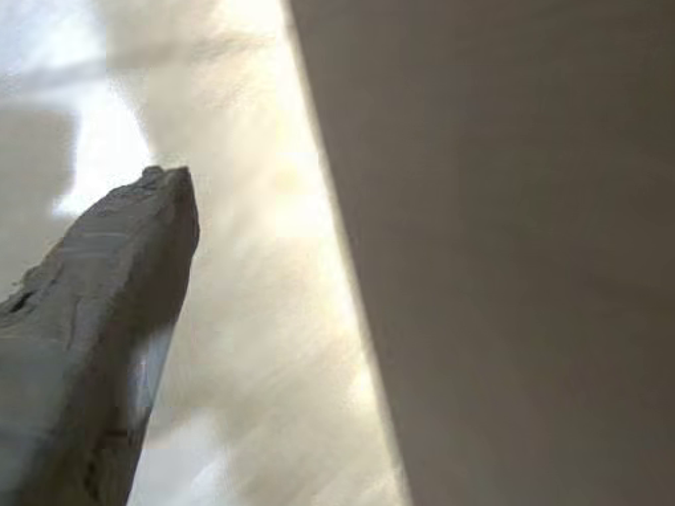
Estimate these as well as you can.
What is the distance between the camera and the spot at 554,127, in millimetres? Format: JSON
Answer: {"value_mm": 168}
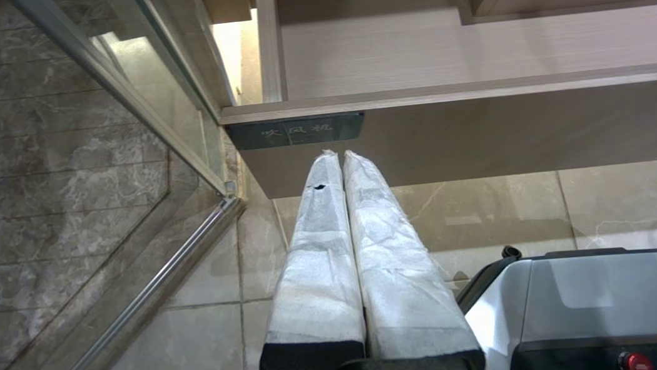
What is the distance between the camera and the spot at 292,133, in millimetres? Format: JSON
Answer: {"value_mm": 264}
